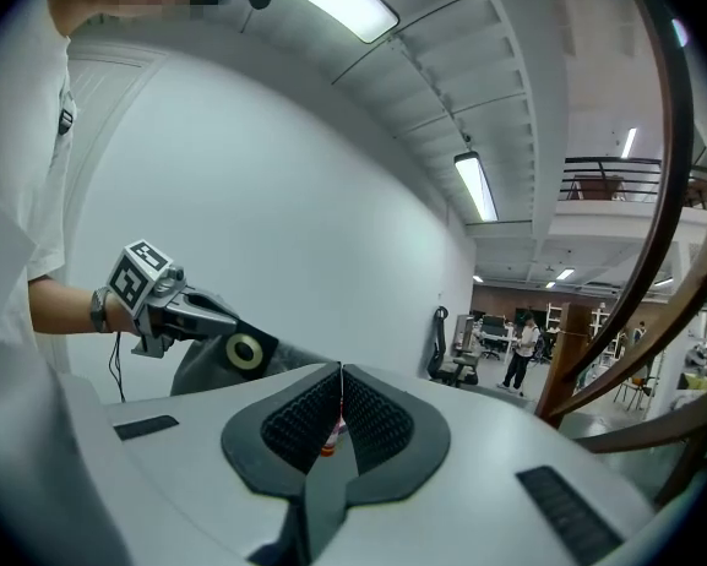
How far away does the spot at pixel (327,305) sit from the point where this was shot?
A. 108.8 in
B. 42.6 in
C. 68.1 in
B. 42.6 in

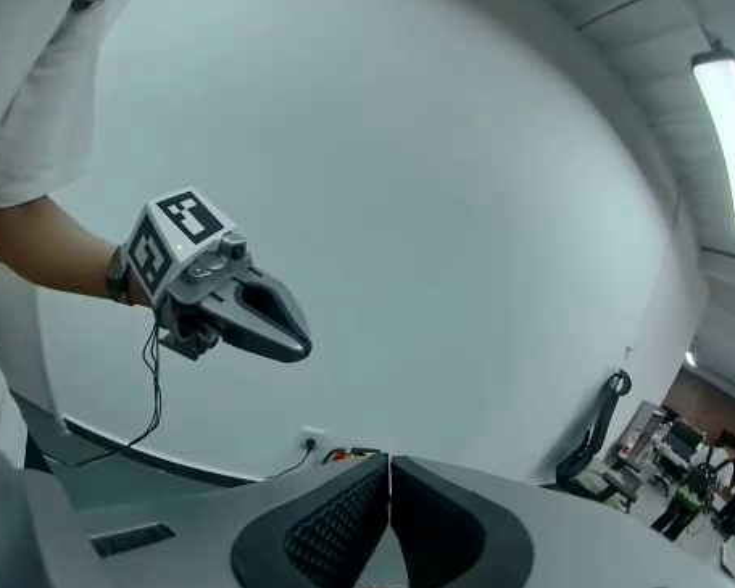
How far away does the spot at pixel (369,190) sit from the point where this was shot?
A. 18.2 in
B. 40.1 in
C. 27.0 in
C. 27.0 in

